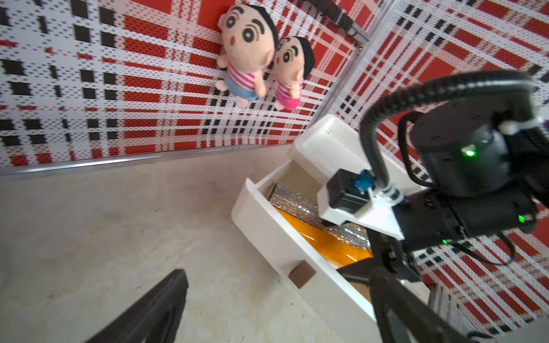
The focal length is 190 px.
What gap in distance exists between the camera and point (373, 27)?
694mm

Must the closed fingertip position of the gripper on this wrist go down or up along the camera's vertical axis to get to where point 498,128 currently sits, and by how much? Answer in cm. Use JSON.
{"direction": "up", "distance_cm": 7.8}

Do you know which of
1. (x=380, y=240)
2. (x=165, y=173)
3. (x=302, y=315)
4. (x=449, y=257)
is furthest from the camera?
(x=449, y=257)

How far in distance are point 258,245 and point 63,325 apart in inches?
10.77

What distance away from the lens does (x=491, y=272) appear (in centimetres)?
58.9

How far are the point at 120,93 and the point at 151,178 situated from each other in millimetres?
177

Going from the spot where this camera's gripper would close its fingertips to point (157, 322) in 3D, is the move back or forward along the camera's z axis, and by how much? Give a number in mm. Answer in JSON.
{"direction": "back", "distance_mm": 21}

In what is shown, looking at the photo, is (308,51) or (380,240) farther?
(308,51)

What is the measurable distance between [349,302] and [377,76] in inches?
29.47

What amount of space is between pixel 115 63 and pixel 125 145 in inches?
7.86

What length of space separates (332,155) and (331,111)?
564 millimetres

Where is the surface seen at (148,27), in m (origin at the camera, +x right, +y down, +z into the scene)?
(-0.232, -0.238, 0.345)

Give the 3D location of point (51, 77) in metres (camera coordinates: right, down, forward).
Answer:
(-0.375, -0.142, 0.319)

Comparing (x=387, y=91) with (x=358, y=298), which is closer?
(x=358, y=298)

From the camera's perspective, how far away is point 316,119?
0.916m

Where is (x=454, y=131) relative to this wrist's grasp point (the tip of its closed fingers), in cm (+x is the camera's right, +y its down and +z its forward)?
(14.0, -7.9, 5.8)

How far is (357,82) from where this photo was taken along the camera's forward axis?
0.777m

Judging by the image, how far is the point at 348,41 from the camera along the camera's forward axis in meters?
0.678

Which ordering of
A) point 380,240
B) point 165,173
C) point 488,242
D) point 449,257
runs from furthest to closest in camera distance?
point 449,257
point 488,242
point 165,173
point 380,240

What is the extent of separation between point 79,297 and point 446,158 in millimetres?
477

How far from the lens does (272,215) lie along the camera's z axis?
0.804ft

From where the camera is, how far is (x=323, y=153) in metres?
0.370

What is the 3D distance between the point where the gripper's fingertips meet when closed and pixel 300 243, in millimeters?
150

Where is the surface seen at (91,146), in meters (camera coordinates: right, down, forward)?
(-0.422, -0.049, 0.435)

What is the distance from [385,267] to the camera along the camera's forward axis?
0.207 meters

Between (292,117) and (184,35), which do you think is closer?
(184,35)

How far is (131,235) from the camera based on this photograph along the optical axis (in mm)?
358
